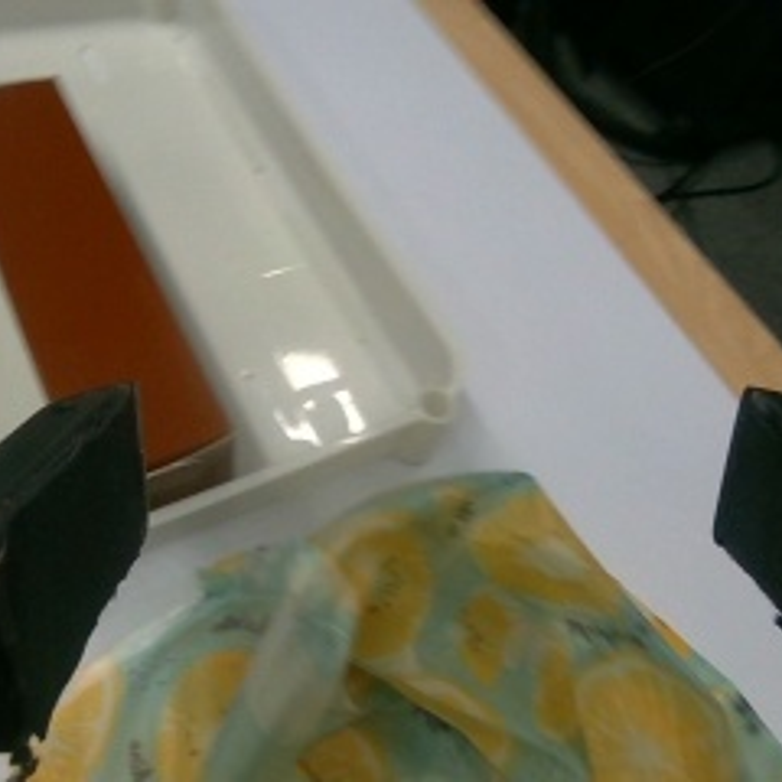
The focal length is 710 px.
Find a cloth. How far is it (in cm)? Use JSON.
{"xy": [421, 643], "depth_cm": 22.5}
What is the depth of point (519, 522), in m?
0.212
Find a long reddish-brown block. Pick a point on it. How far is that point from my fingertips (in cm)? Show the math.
Where the fingertips would meet: at (416, 431), depth ≈ 11.2 cm
Long reddish-brown block: at (99, 327), depth ≈ 23.1 cm
Forward = object depth - fingertip depth = 23.1 - 11.2 = 11.9 cm
Right of the fingertips ≈ -9.4 cm
Down from the fingertips ≈ -2.7 cm
Total distance = √(forward² + right² + down²) = √(11.9² + (-9.4)² + (-2.7)²) = 15.4 cm
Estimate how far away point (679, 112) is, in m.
1.474
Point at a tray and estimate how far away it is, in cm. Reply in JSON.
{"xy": [320, 347], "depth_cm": 31.4}
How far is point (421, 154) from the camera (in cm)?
40.2
